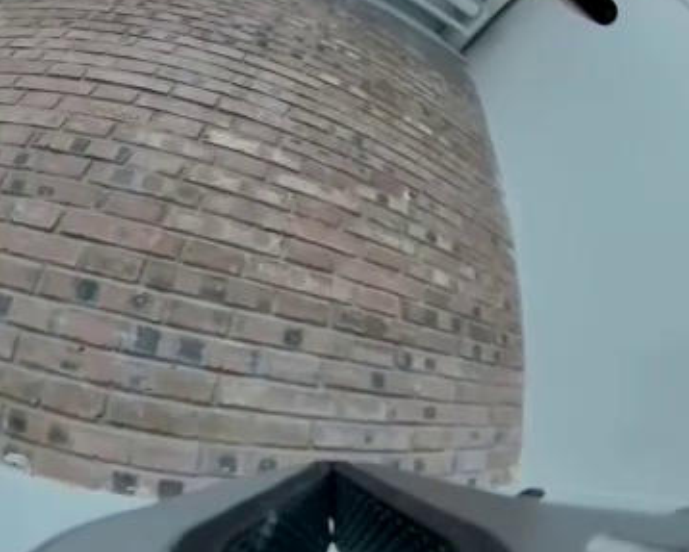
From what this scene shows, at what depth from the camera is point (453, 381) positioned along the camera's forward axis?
668 millimetres

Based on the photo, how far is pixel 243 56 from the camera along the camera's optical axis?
706 mm

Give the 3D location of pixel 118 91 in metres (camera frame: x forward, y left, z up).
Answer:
(0.501, 0.494, 0.445)

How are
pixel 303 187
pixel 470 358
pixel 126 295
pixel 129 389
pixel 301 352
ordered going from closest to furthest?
pixel 129 389, pixel 126 295, pixel 301 352, pixel 303 187, pixel 470 358

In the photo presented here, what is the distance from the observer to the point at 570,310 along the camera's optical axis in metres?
0.78

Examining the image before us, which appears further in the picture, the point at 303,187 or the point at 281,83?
the point at 281,83

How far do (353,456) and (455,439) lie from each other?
0.29 m

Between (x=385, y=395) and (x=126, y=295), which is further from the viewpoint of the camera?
(x=385, y=395)

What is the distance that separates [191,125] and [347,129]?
1.340ft

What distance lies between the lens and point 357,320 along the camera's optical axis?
23.32 inches

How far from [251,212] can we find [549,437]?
0.99 metres

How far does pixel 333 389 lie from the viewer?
518mm

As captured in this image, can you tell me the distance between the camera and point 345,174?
0.71 m

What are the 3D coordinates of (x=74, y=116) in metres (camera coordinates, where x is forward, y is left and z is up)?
(0.436, 0.554, 0.368)

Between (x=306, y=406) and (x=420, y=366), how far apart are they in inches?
11.32

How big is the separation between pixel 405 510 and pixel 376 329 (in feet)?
1.81

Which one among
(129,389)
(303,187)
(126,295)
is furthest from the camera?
(303,187)

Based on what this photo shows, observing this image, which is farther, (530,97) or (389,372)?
(530,97)

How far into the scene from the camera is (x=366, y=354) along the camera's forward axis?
577 mm

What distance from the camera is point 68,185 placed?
0.40 m

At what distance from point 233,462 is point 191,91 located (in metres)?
0.80

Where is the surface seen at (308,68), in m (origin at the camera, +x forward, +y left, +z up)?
(0.810, 0.094, 0.644)

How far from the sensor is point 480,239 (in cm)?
91.2
